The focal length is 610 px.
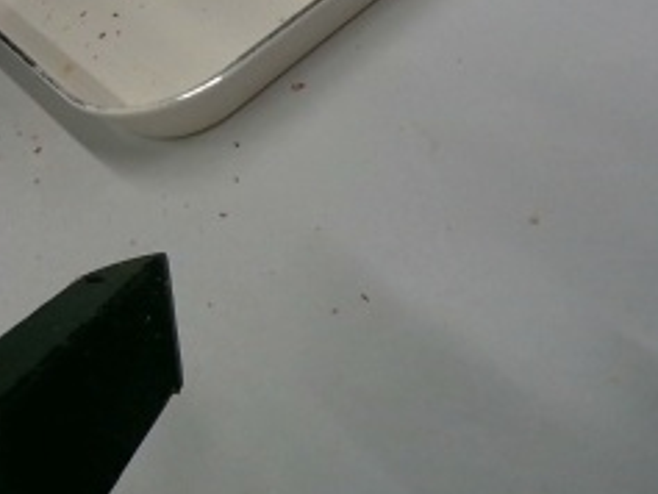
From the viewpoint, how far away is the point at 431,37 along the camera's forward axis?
0.175m

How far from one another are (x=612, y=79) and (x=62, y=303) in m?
0.140

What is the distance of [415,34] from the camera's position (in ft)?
0.580

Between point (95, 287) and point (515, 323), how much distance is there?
0.081 m

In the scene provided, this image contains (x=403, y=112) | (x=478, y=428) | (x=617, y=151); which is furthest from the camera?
(x=403, y=112)

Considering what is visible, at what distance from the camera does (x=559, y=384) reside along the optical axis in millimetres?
116

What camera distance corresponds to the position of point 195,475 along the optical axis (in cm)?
12.5

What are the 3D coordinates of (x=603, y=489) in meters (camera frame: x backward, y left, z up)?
(-0.105, -0.050, -0.044)

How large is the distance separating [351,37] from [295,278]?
3.25 inches

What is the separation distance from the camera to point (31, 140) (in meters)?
0.189

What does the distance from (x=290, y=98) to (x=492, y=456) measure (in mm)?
111

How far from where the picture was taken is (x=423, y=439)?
117 millimetres

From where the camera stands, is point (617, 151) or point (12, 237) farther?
point (12, 237)

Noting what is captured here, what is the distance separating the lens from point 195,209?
16.1 centimetres

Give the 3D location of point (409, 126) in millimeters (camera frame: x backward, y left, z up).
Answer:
(-159, -22, 32)

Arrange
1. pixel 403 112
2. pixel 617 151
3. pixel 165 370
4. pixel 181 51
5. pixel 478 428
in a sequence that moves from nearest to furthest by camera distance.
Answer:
pixel 165 370
pixel 478 428
pixel 617 151
pixel 403 112
pixel 181 51

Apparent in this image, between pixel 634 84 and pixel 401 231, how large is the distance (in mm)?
74

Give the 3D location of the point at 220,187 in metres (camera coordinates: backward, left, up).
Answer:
(-0.163, 0.028, 0.016)

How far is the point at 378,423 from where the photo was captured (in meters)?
0.121

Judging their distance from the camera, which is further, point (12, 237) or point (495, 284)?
point (12, 237)

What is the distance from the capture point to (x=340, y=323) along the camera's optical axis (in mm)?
134

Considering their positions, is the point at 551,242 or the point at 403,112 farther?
the point at 403,112

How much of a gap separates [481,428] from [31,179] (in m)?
0.140
